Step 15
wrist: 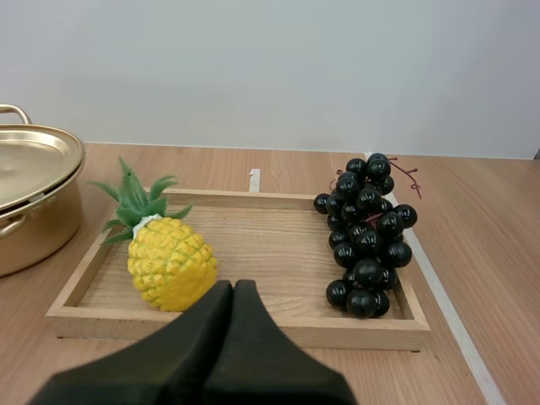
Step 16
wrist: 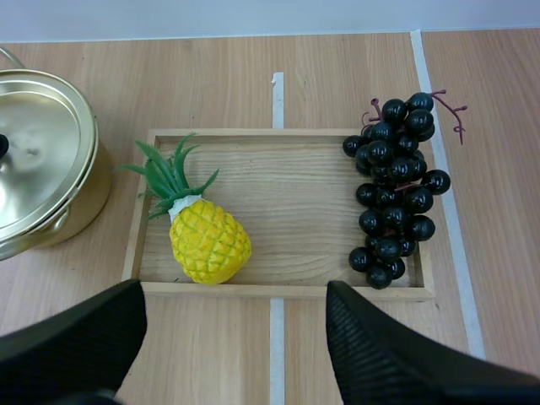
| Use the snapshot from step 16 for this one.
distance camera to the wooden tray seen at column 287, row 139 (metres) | 0.33 |
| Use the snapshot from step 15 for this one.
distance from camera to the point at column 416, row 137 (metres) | 0.47 |
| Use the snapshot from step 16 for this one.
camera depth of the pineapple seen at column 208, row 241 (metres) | 0.24 |
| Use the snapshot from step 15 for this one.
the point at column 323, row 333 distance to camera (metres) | 0.22 |
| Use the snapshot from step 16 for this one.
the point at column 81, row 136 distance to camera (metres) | 0.27 |
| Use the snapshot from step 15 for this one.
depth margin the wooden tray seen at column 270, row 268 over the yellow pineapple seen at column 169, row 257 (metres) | 0.07 |
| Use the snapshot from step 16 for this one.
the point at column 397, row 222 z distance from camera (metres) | 0.26 |
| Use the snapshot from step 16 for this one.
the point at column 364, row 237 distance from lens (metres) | 0.30 |
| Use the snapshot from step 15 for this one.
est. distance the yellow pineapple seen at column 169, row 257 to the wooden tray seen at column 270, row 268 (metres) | 0.10 |
